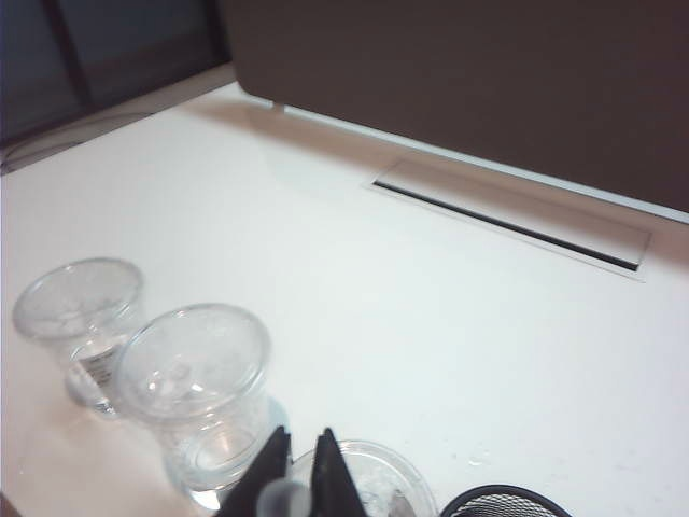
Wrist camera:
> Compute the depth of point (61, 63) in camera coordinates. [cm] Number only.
216.5
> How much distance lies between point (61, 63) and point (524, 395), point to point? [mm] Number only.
2441
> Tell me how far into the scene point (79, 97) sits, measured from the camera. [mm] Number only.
2270
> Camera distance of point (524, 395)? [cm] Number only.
44.9
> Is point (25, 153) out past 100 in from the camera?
Nope.
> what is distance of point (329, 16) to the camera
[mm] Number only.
785
